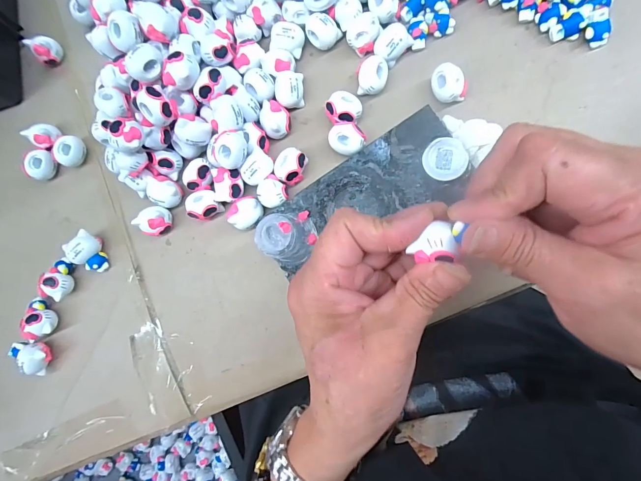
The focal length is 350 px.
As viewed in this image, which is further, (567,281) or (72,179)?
(72,179)

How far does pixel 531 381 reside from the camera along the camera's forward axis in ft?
0.76

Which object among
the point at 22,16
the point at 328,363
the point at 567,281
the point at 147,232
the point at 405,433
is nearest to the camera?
the point at 567,281

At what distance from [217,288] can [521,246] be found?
0.21 m

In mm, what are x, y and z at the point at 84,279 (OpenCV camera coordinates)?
(-200, 33, 295)

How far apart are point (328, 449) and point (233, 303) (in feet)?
0.43

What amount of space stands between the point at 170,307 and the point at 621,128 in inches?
13.79

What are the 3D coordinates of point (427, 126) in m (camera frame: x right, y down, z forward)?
(0.073, -0.077, 0.237)

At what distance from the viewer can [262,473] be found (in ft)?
0.66

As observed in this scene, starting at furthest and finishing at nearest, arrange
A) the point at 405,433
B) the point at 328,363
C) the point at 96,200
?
the point at 96,200 > the point at 405,433 > the point at 328,363

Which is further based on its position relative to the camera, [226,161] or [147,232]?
[147,232]

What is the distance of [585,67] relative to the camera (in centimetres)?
24.1

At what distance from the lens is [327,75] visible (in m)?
0.28

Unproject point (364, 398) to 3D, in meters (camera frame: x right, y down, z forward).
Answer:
(0.020, 0.071, 0.156)

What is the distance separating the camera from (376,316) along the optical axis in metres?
0.16

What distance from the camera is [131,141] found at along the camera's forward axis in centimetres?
23.7

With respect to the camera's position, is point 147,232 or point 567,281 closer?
point 567,281

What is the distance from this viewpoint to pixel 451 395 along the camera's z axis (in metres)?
0.25

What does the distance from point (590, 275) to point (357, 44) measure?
0.22 meters

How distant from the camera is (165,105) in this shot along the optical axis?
24.1 cm

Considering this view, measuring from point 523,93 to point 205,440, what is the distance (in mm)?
568

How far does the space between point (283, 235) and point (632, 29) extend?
274 millimetres

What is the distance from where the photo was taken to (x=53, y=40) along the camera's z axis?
314 millimetres
